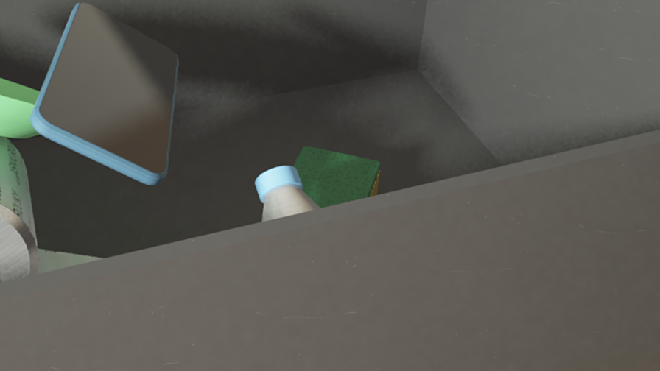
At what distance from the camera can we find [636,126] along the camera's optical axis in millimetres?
517

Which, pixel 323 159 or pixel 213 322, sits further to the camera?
pixel 323 159

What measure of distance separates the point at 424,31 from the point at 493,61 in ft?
0.40

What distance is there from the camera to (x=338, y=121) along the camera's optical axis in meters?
0.72

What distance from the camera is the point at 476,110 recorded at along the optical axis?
705mm

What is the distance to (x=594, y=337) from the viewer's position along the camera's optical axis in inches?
17.68

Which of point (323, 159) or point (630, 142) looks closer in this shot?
point (630, 142)

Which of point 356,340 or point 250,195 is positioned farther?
point 250,195

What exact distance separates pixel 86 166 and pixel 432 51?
0.34m

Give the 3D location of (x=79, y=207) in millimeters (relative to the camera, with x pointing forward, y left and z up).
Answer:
(614, 198, -17)

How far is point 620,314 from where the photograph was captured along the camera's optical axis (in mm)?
443

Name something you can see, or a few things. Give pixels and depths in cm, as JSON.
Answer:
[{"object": "phone", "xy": [110, 96], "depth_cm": 42.0}]

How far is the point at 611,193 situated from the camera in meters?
0.36

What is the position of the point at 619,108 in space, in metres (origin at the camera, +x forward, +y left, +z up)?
(0.528, -0.197, 0.052)

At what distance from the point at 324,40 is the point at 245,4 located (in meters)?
0.09

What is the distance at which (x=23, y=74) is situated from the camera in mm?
637

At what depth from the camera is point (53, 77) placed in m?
0.40

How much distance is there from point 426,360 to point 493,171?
116mm
